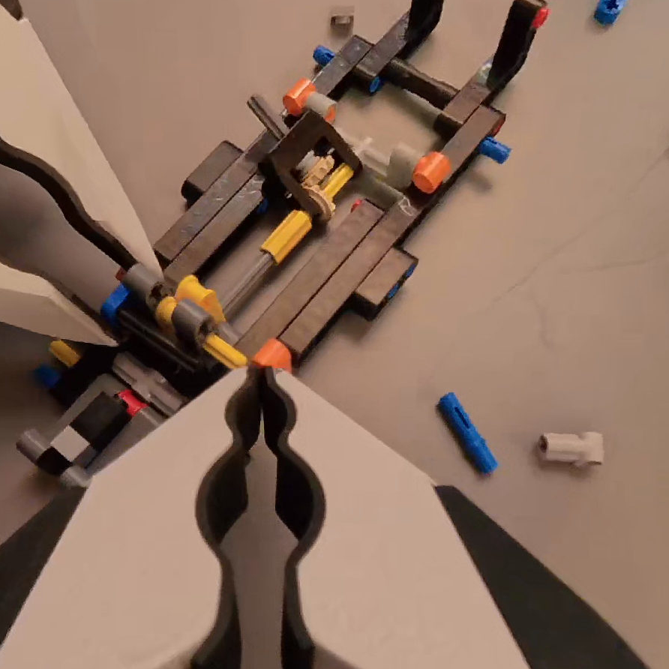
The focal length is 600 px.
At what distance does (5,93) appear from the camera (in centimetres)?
13.5

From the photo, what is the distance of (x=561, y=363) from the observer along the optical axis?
0.602 feet

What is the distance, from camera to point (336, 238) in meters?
0.185

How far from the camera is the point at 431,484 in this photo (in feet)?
0.312

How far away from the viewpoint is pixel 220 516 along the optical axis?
3.82 inches

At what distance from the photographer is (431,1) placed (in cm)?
21.2

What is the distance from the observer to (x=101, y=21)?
22.3cm

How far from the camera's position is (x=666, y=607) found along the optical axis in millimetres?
158
